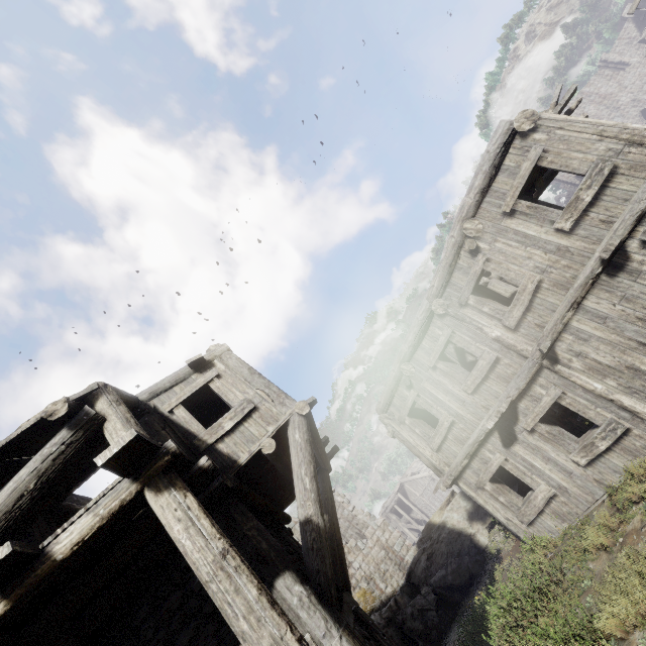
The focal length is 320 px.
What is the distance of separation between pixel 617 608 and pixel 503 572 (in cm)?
656

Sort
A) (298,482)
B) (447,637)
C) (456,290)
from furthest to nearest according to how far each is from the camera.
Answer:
1. (447,637)
2. (456,290)
3. (298,482)

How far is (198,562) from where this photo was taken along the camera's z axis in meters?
3.46

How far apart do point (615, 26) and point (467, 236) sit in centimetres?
9702

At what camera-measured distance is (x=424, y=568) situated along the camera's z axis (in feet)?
47.5

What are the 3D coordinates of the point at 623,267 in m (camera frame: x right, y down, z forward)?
(5.78, -1.06, 6.21)

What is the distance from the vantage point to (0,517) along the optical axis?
3.88m

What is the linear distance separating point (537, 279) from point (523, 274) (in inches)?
12.6

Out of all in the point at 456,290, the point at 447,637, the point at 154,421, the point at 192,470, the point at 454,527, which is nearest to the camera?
the point at 192,470

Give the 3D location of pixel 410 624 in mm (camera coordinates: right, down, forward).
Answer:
(3288, 11347, 12164)

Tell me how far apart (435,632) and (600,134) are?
51.7 feet

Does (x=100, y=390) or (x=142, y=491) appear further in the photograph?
(x=100, y=390)

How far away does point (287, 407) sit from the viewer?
692cm

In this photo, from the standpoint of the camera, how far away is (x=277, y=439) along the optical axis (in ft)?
22.4

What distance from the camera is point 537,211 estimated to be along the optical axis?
6.89 meters

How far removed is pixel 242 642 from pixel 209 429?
410 centimetres

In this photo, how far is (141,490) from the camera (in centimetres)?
402

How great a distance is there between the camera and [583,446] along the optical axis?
7230 millimetres

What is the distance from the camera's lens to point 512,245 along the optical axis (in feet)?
24.2

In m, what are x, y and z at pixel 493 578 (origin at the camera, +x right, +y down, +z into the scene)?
(5.33, 8.02, 10.12)

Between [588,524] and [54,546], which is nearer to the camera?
[54,546]

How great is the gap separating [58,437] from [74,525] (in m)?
1.24

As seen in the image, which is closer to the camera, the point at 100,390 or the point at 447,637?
the point at 100,390
